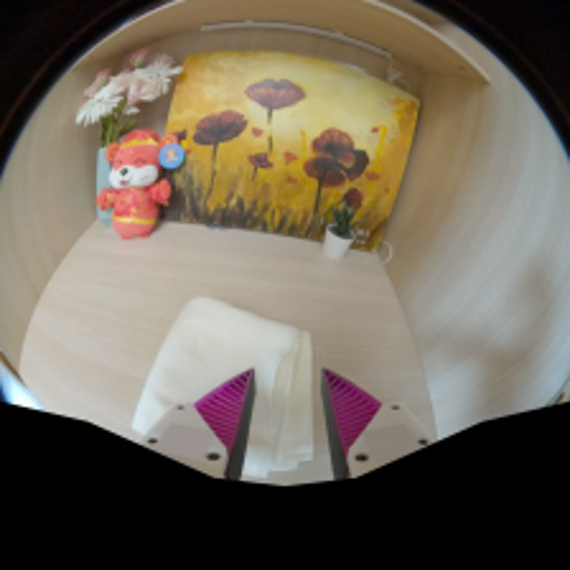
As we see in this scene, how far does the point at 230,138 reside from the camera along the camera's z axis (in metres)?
0.34

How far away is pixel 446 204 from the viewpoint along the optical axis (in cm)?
27.2

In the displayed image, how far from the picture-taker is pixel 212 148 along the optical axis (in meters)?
0.34

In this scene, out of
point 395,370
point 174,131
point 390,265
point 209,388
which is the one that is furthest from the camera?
point 390,265

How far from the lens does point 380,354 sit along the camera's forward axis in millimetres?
304

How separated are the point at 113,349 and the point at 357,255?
0.49 m

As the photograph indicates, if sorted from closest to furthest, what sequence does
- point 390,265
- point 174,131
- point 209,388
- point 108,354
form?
point 209,388 → point 108,354 → point 174,131 → point 390,265

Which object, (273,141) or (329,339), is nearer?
(329,339)

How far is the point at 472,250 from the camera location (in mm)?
221

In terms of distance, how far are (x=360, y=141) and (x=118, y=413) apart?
57.1 centimetres

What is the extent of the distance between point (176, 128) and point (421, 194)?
486 mm

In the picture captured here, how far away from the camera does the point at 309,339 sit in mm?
302

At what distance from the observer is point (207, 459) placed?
0.06m

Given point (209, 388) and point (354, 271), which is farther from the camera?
point (354, 271)

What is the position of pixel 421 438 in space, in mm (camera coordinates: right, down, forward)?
(56, 64, 61)

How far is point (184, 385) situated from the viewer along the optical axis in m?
0.18

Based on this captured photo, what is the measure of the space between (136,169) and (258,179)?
0.24m

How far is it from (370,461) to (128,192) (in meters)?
0.48

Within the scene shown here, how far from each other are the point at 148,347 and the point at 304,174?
1.270ft

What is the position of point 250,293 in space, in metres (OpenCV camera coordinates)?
(-0.053, 0.015, 0.340)

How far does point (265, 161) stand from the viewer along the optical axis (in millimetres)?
367

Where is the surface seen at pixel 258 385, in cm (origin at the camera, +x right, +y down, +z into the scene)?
(-2.9, 11.0, 22.3)

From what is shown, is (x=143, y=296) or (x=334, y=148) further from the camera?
(x=334, y=148)
